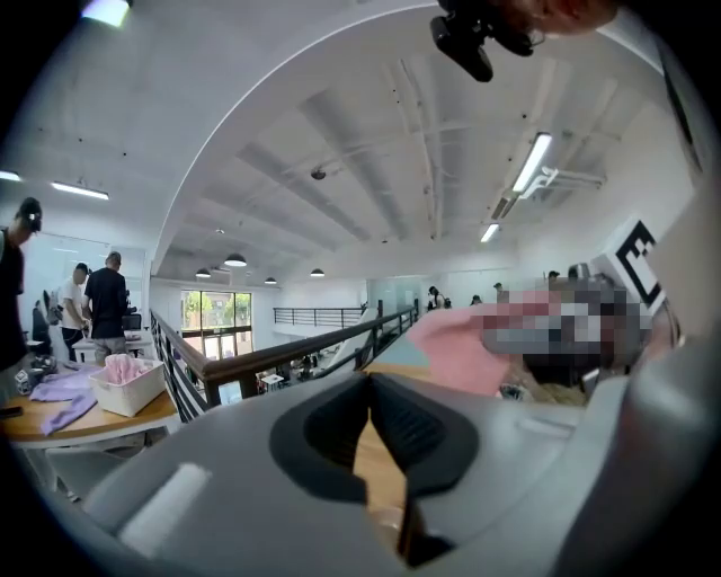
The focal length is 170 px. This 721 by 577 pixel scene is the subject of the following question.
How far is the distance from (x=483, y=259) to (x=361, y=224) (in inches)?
174.66

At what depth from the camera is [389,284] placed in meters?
6.34

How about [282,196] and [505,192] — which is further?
[282,196]

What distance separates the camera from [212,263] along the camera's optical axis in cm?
490.3

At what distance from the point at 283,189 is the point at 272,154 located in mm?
1025

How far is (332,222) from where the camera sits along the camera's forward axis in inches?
203.14

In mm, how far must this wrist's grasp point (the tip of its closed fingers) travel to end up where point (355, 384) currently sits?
22

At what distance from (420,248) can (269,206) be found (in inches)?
199.08

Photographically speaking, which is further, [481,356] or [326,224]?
[326,224]

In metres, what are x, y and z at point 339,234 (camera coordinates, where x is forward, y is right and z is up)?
(6.091, -0.943, 1.965)

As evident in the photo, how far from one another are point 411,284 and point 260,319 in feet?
21.85

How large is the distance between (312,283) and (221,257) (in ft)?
12.63

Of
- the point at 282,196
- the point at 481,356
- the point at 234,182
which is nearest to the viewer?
the point at 481,356

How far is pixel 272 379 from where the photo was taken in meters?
5.47

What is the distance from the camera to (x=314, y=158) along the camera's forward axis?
2.63 metres

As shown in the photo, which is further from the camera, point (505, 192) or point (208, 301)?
point (208, 301)

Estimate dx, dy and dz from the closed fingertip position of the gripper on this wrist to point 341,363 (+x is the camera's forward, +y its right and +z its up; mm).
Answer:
(1093, -182, -513)

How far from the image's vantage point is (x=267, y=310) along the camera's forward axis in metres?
7.25

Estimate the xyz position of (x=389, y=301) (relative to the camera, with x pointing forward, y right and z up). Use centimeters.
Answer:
(628.2, 90.0, -50.7)

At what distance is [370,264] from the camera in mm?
6489

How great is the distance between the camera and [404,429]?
0.07 m

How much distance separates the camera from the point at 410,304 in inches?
236.21

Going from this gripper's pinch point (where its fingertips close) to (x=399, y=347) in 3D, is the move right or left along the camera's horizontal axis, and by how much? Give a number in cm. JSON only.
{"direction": "right", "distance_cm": 34.6}

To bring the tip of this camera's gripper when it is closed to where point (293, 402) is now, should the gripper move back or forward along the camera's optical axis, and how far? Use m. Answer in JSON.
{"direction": "back", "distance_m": 0.049}

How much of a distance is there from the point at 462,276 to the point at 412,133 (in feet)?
15.81

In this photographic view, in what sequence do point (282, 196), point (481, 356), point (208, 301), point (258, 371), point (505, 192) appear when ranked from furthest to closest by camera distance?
point (208, 301) → point (282, 196) → point (505, 192) → point (258, 371) → point (481, 356)

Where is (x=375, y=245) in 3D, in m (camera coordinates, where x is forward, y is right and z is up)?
(6.465, 0.410, 1.666)
